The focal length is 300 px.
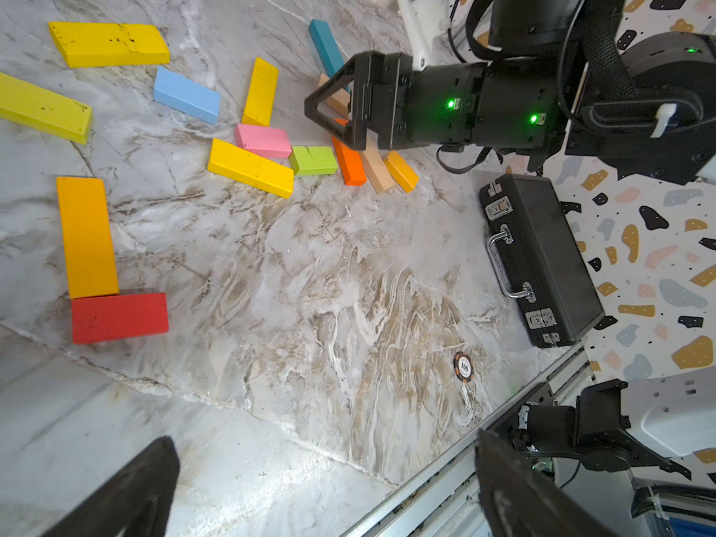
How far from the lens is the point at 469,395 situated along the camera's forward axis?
43.9 cm

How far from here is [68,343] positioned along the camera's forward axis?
19.2 cm

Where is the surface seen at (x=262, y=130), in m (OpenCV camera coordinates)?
(-0.109, -0.145, 0.336)

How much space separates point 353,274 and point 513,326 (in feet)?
1.129

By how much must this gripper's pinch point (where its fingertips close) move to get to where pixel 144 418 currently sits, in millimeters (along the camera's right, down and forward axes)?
(-151, 53, 115)

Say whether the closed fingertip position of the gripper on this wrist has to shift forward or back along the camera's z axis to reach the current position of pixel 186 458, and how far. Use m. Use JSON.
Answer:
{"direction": "forward", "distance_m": 0.124}

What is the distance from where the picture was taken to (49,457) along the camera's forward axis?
0.171 meters

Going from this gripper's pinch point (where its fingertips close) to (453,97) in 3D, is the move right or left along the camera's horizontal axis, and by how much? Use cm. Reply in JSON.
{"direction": "right", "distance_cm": 8.2}

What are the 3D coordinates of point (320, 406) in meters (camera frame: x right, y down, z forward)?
(-0.040, 0.131, 0.297)

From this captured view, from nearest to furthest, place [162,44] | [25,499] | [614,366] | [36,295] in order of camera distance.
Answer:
[25,499], [36,295], [162,44], [614,366]

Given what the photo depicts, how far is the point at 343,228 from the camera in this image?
387mm

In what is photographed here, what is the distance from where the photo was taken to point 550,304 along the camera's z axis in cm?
54.5

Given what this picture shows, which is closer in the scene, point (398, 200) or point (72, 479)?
point (72, 479)

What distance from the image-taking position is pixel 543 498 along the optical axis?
0.229 ft

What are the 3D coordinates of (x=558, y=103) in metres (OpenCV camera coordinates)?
(0.130, -0.102, 0.220)

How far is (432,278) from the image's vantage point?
0.466m

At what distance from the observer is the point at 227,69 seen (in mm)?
350

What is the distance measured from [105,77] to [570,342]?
701 millimetres

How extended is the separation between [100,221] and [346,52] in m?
0.454

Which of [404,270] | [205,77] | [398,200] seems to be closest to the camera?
[205,77]

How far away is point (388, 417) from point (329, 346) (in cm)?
10.6

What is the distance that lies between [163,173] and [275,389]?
21.9 cm

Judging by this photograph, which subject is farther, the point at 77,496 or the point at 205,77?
the point at 205,77

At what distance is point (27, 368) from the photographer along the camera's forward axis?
17.6cm

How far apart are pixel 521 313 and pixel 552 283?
0.078 metres

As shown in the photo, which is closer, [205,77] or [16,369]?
[16,369]

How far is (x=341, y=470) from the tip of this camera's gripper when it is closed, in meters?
0.240
